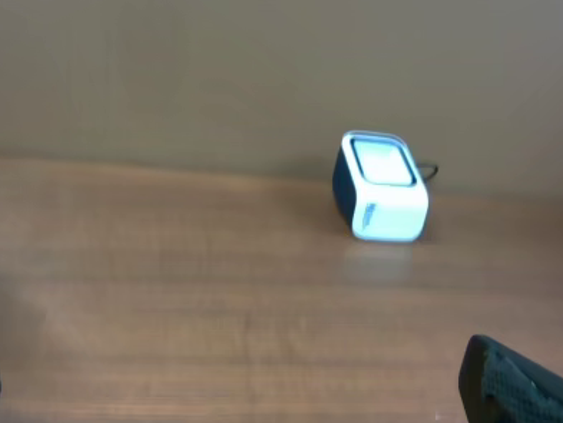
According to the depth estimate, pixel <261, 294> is forty-three centimetres from the camera.
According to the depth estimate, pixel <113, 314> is thirty-seven centimetres from the camera.
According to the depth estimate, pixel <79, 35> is fifty-three centimetres from the camera.
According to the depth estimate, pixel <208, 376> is thirty-four centimetres from the camera.
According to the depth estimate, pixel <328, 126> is sixty-five centimetres from the camera.
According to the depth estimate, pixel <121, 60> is fifty-five centimetres from the camera.
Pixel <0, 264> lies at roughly thirty-nine centimetres from the camera.
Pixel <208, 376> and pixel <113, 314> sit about ten centimetres from each other.
